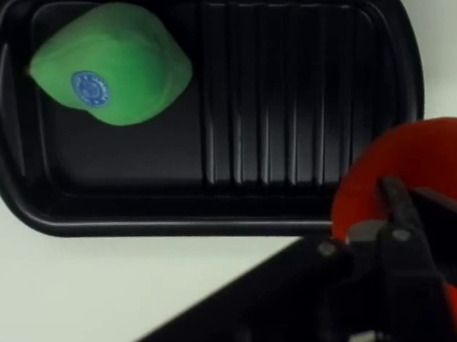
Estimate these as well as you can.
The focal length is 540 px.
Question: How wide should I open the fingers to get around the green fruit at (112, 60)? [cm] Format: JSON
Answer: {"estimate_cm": 6.7}

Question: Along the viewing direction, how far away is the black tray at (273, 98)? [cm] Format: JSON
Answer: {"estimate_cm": 33.1}

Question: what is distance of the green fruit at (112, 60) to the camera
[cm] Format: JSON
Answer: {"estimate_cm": 26.4}

